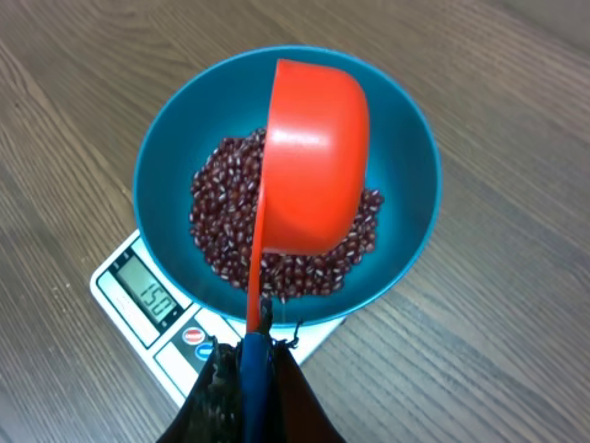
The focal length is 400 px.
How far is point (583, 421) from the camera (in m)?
0.25
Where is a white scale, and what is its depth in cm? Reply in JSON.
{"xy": [166, 326], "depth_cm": 28.1}
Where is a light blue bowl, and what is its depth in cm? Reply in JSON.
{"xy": [215, 110], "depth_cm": 26.8}
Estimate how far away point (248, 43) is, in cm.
38.2
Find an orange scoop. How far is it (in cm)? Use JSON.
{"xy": [314, 164], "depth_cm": 12.6}
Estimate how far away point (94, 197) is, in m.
0.34
